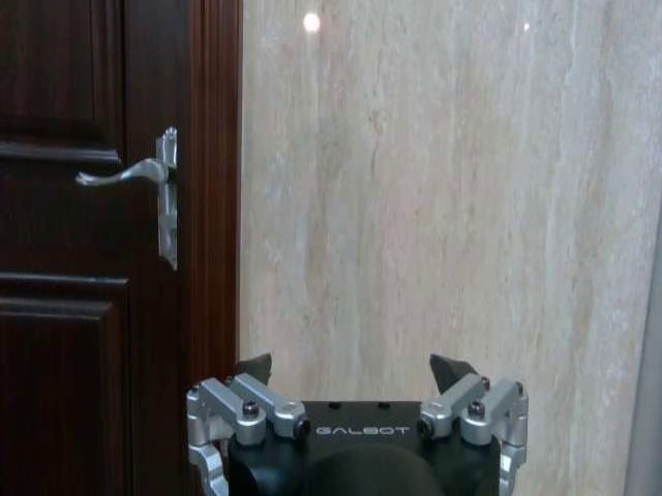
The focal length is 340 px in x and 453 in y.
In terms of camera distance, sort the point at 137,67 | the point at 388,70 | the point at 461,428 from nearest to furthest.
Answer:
the point at 461,428
the point at 388,70
the point at 137,67

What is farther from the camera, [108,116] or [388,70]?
[108,116]

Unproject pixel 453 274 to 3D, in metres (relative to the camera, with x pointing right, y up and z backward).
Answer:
(0.142, -0.017, -0.393)

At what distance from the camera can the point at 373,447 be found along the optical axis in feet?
0.385

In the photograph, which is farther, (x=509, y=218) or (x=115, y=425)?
(x=115, y=425)

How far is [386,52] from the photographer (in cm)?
36.8

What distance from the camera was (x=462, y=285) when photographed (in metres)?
0.395

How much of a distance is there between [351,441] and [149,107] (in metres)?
0.469

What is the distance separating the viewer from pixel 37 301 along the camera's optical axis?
1.577 ft

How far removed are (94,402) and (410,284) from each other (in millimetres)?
484

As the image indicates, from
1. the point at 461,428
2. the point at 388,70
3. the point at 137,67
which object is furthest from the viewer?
the point at 137,67

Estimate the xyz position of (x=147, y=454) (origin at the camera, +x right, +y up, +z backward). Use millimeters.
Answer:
(-286, -230, -508)

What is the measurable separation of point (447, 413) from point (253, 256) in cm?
29.4

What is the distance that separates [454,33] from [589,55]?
15.6 centimetres

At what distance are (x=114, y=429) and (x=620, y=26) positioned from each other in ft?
2.544

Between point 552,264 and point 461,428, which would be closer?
point 461,428

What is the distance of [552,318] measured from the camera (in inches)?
15.80

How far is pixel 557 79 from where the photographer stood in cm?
37.5

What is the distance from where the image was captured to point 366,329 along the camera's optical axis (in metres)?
0.396

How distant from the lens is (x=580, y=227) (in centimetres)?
39.2

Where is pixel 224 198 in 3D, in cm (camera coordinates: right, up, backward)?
(-11.6, 4.5, -35.5)

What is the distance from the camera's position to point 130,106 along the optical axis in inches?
17.92

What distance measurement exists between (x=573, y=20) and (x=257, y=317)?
440mm
